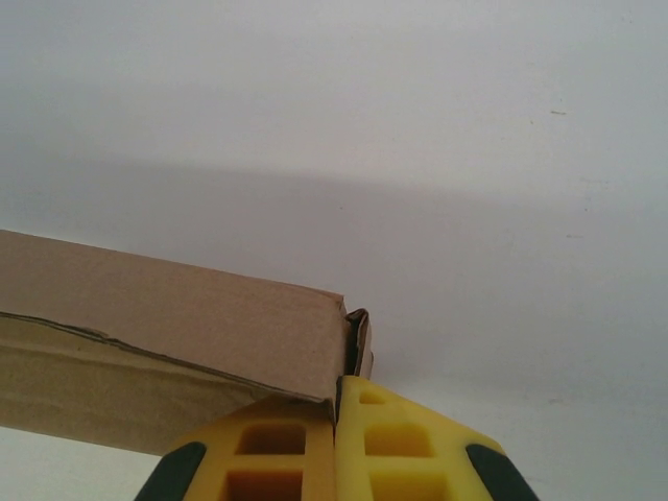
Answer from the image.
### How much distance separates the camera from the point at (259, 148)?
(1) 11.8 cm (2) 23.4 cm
(2) 23.4 cm

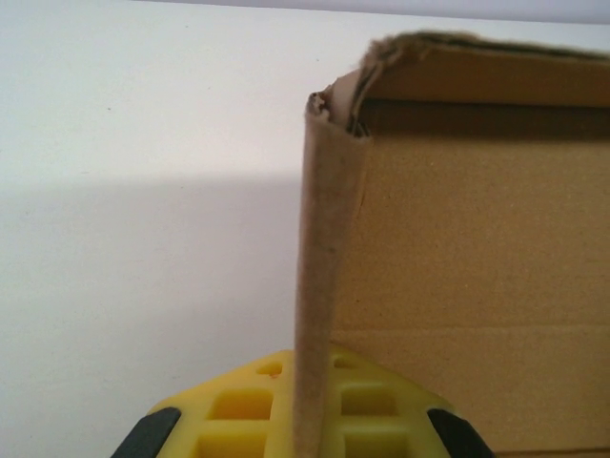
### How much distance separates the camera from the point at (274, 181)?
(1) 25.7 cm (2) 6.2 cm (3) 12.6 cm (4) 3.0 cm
(1) 25.7 cm

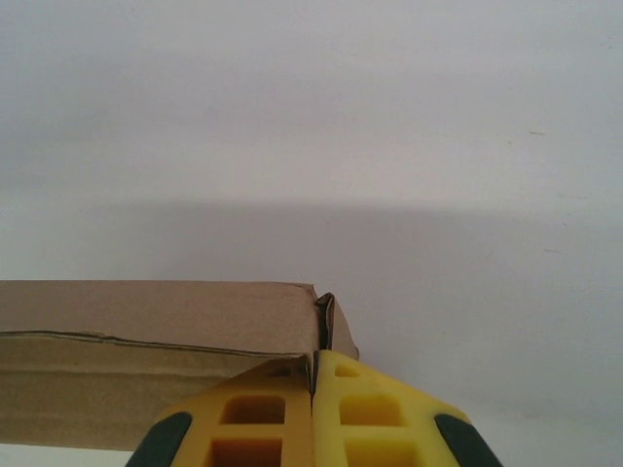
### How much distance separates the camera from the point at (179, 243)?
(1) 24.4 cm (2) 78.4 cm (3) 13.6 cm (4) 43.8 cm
(1) 24.4 cm

